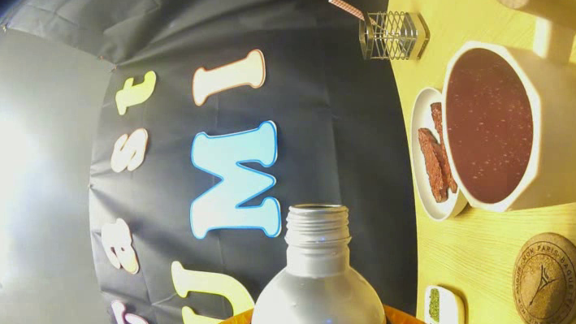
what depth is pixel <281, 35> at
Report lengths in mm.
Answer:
The camera is 782 millimeters from pixel <281, 35>.
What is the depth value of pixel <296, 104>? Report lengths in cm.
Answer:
Roughly 69.2 centimeters.
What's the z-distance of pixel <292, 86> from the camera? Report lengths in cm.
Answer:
I'd say 71.3 centimeters.
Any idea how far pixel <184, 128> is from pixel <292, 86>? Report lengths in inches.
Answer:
My estimate is 14.6 inches.
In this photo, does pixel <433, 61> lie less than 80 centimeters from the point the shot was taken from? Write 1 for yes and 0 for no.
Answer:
1
